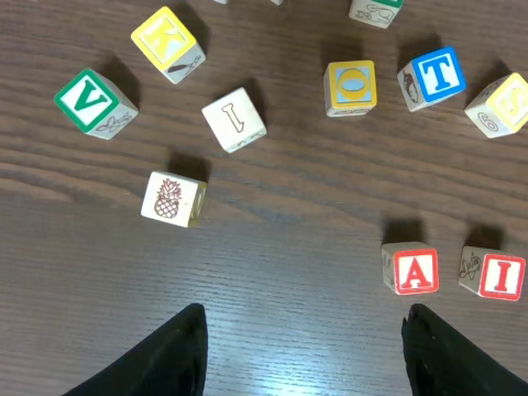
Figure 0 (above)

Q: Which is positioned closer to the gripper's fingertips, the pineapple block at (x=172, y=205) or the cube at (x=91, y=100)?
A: the pineapple block
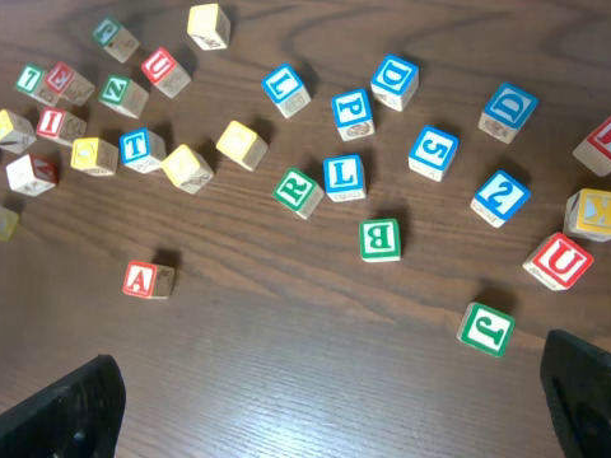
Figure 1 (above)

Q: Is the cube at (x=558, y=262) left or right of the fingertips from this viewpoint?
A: right
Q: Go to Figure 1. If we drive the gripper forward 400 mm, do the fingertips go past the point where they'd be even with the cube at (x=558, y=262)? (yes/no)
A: yes
